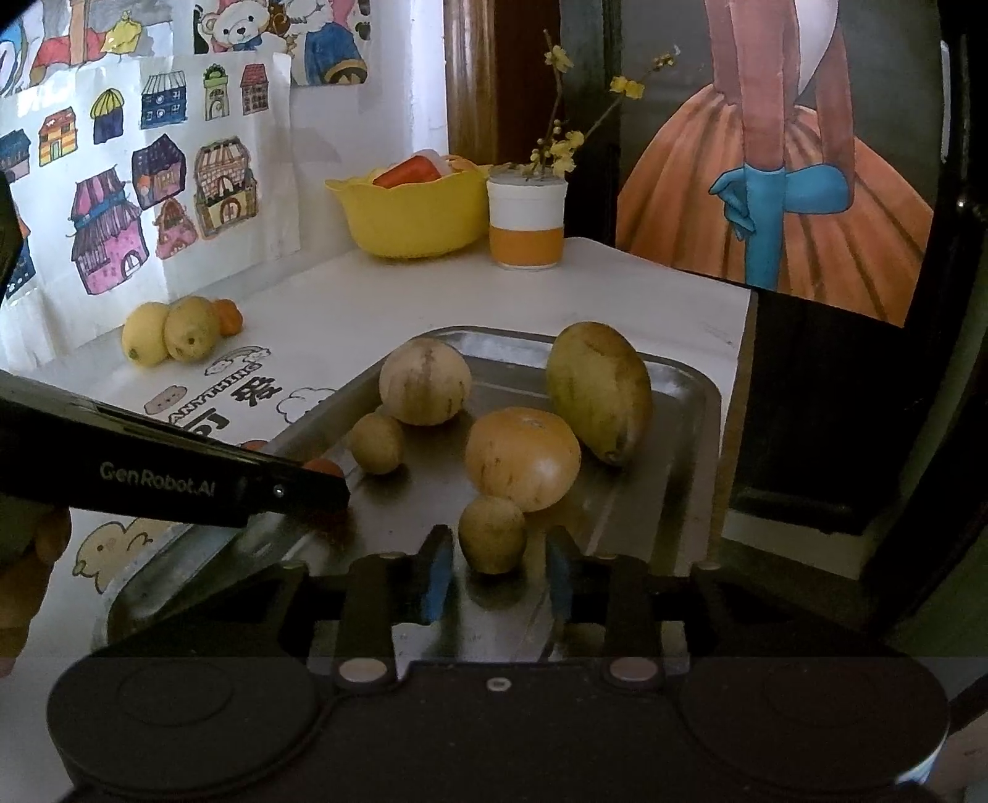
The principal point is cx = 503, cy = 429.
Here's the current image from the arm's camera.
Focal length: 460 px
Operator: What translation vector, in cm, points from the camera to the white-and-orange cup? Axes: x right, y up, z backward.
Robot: [2.7, 20.3, -43.2]
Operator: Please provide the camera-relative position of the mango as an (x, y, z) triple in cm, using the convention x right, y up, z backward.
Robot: [4.5, 1.6, -20.4]
